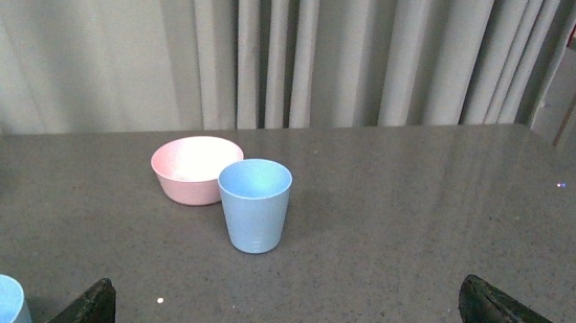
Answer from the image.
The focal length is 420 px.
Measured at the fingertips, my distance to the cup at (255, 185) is 0.37 m.
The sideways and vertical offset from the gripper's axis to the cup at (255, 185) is 0.01 m to the left and 0.16 m down.
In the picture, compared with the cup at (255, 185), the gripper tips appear lower.
